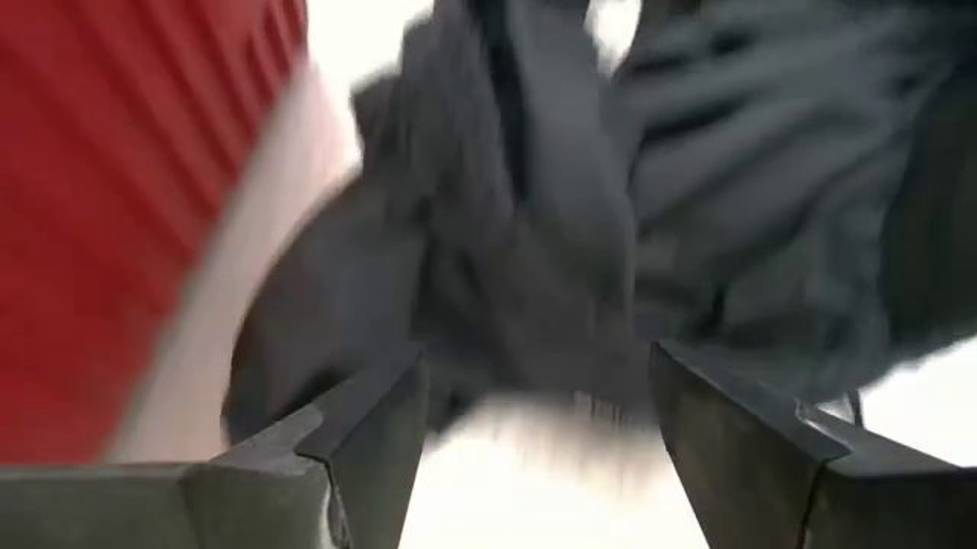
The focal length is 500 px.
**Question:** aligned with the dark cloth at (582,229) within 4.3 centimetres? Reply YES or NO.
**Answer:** YES

